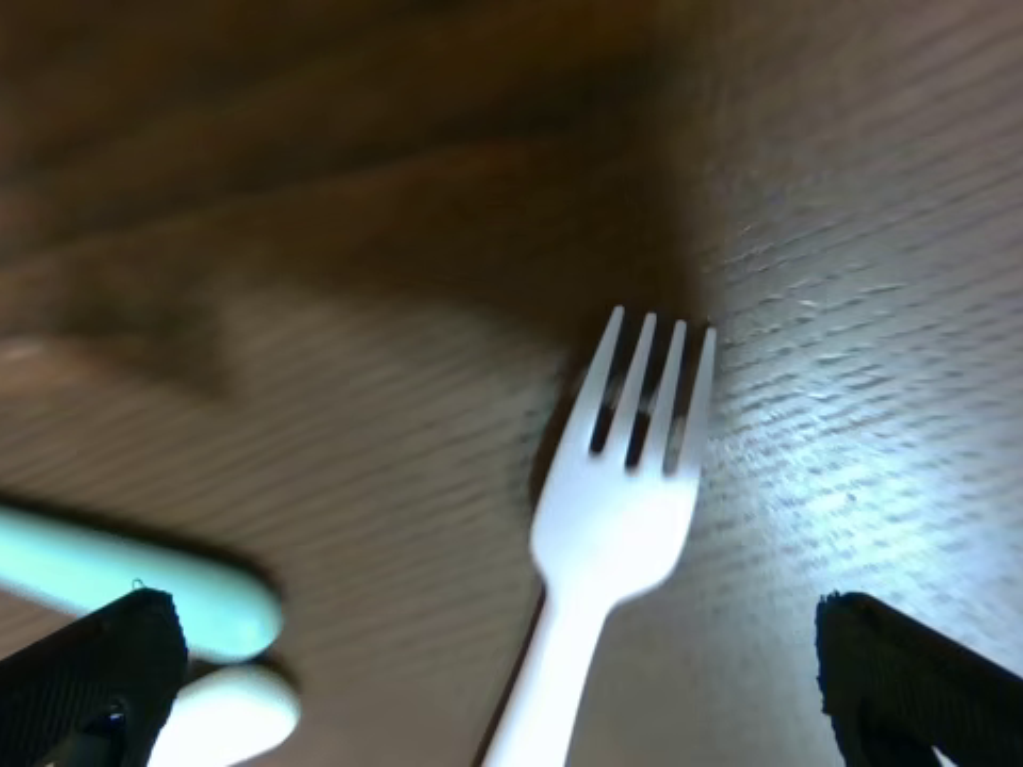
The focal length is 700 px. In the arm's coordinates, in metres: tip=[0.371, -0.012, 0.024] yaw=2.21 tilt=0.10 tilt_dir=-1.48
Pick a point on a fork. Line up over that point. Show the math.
Fork: at (616, 508)
Spot straight below the gripper: (504, 493)
Gap right in the picture ~ 0.019 m
Gap up in the picture ~ 0.004 m
Picture right, in the arm's axes = (cos(yaw), sin(yaw)) = (cos(2.21), sin(2.21)) = (-0.597, 0.803)
Picture up, in the arm's axes = (-sin(yaw), cos(yaw)) = (-0.803, -0.597)
Move = gap right * picture right + gap up * picture up = 0.019 * (-0.597, 0.803) + 0.004 * (-0.803, -0.597) = (-0.015, 0.013) m
Goal = tip + move = (0.371, -0.012) + (-0.015, 0.013) = (0.356, 0.001) m
Distance to move = sqrt((-0.015)**2 + 0.013**2) = 0.01985 m
Lined up already (within 0.02 m)? 0.01985 < 0.02, so yes
